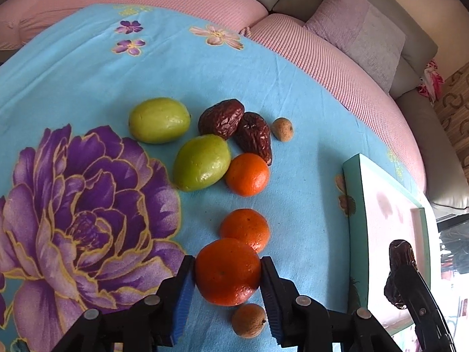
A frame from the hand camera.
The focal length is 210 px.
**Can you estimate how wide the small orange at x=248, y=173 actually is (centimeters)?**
Around 3.2 centimeters

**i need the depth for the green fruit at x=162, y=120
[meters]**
Around 0.140 meters

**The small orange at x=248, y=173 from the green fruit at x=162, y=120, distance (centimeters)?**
Around 7.7 centimeters

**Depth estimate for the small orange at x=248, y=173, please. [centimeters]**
Around 15.4 centimeters

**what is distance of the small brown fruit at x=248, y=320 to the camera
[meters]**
Around 0.128 meters

